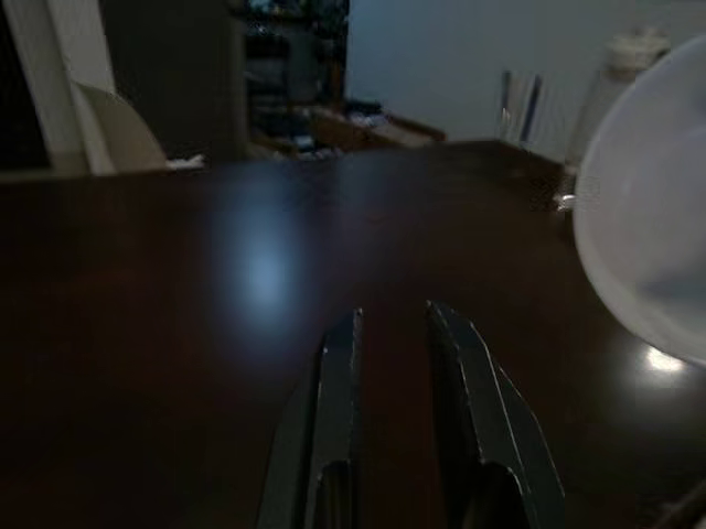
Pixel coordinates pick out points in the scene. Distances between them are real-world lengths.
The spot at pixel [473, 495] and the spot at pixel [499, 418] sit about 1.2 centimeters from each other.
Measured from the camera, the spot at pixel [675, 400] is 33.0 centimeters away.
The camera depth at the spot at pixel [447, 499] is 7.8 centimeters.
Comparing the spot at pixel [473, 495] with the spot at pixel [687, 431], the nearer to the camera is the spot at pixel [473, 495].
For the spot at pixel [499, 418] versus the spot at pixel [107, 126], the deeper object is the spot at pixel [107, 126].
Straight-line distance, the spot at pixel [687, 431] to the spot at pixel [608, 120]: 22.8 centimeters.
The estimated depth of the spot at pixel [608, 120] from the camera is 22.2 centimeters.
